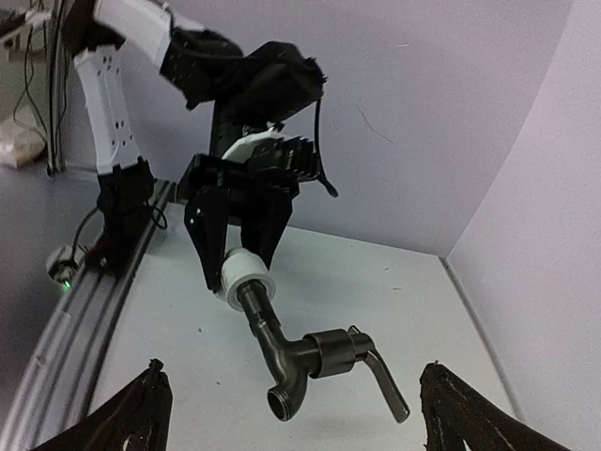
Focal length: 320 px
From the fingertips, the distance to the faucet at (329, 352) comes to 10.0 centimeters.
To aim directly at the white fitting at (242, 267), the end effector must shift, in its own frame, down.
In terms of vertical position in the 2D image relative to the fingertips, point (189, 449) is further down.
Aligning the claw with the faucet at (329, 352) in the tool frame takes 2.0 centimeters to the right and 6.6 centimeters down.
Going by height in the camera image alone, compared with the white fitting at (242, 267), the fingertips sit lower.
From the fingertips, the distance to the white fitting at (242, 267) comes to 15.3 centimeters.
